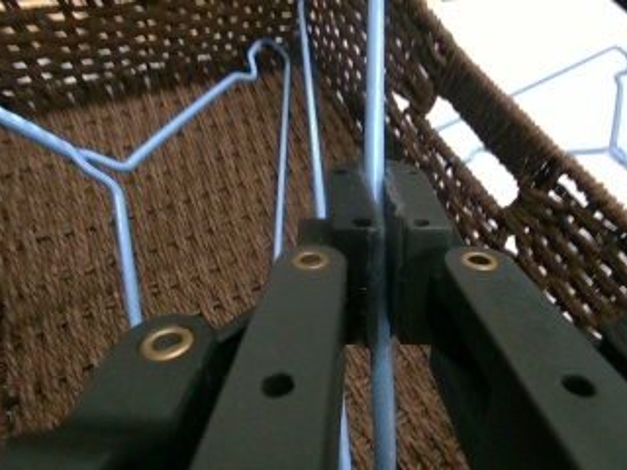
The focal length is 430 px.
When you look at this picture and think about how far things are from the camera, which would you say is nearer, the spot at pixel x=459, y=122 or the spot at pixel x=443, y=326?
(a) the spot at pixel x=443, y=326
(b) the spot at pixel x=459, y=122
(a)
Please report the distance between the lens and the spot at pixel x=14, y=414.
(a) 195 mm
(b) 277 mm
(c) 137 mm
(a)
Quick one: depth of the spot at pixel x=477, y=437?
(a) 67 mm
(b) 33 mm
(a)
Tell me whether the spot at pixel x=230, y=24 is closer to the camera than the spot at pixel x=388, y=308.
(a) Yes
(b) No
(b)
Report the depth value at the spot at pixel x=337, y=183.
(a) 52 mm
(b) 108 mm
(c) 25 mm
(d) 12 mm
(b)
